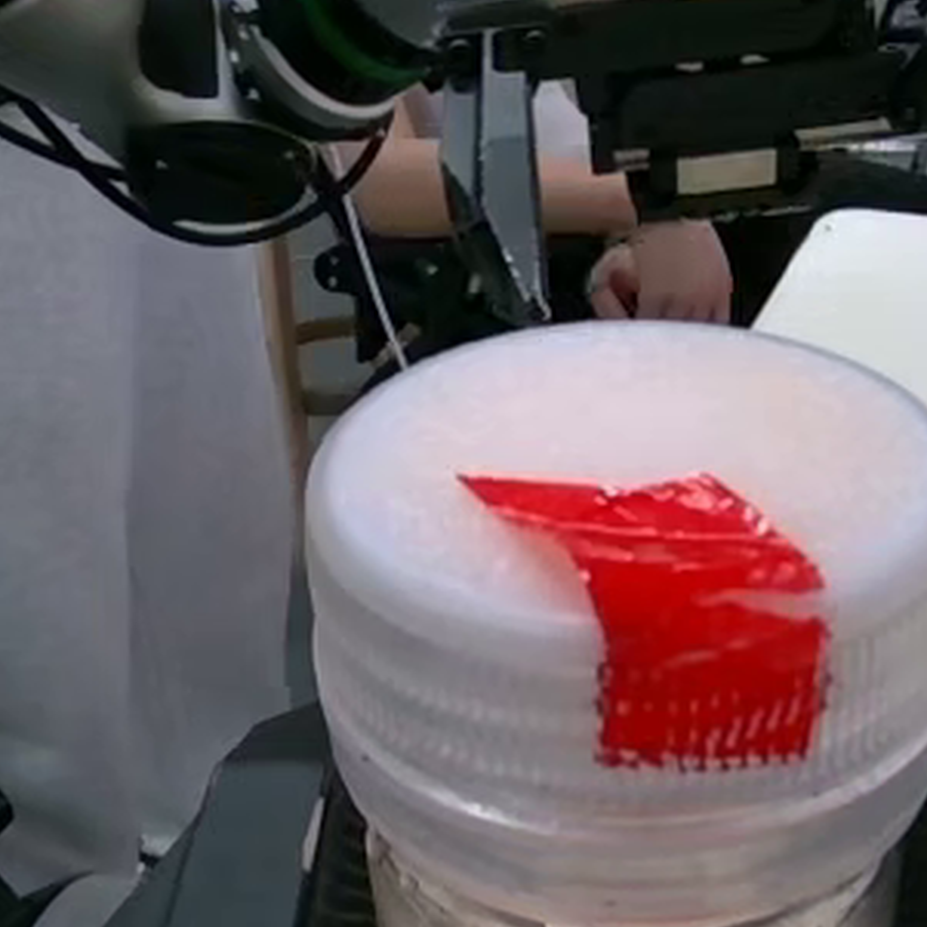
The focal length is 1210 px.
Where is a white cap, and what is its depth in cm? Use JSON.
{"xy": [463, 645], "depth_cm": 5.8}
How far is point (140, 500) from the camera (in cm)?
84.2
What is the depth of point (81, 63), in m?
0.331
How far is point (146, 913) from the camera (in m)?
0.063
